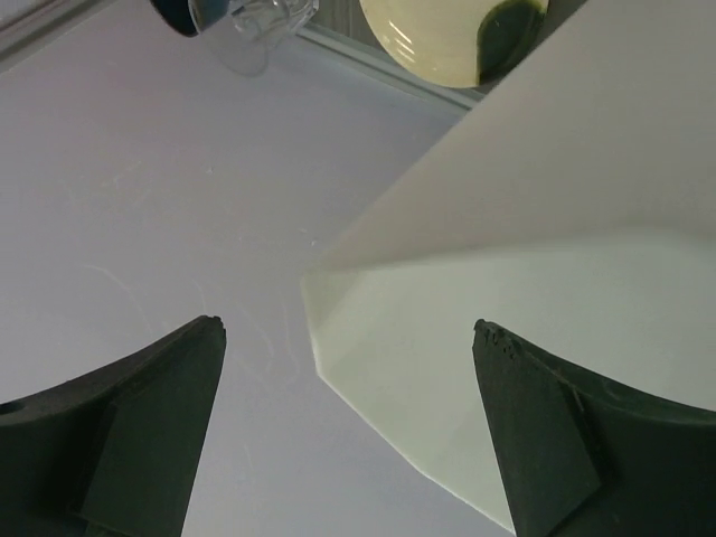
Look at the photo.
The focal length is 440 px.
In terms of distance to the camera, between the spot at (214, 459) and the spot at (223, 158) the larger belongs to the spot at (223, 158).
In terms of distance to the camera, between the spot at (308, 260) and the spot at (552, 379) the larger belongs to the spot at (308, 260).
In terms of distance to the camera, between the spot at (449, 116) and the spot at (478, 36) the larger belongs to the spot at (449, 116).
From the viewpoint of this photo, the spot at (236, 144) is 0.44 m away.
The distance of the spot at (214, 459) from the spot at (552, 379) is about 0.28 m.
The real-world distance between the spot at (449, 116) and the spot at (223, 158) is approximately 0.24 m.
